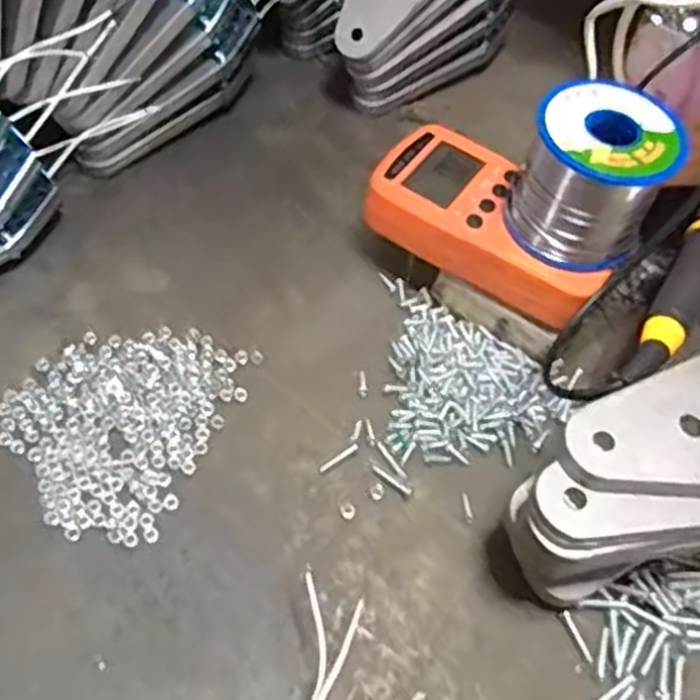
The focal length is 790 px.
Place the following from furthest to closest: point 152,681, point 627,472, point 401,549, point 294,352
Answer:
point 294,352, point 401,549, point 152,681, point 627,472

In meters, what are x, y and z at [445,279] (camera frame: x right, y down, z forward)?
(0.052, -0.039, 0.433)

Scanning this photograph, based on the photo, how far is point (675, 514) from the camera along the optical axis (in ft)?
0.991

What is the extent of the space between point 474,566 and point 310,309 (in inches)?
6.23

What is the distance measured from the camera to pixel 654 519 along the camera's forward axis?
300mm

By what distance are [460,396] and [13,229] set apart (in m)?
0.254

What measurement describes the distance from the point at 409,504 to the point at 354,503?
0.089ft

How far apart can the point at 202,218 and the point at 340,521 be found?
0.197 meters

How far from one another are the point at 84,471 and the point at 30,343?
0.081 metres

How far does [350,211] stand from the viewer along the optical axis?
0.477 metres

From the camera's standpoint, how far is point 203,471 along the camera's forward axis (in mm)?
381

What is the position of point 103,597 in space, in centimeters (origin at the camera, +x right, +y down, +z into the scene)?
(-10.7, 10.7, 34.6)

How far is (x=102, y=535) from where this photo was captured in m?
0.359

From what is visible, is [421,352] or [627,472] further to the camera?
[421,352]

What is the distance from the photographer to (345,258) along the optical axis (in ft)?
1.503

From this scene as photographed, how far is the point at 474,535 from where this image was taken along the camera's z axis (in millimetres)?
383

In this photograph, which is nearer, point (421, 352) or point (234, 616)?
point (234, 616)

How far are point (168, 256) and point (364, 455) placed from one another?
0.526 feet

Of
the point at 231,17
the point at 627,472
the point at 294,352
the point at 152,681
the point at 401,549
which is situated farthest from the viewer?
the point at 231,17

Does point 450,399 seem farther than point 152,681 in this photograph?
Yes

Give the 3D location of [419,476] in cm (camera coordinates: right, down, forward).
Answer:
(3.4, 6.1, 39.4)

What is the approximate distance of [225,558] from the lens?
360mm

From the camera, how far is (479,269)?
398mm
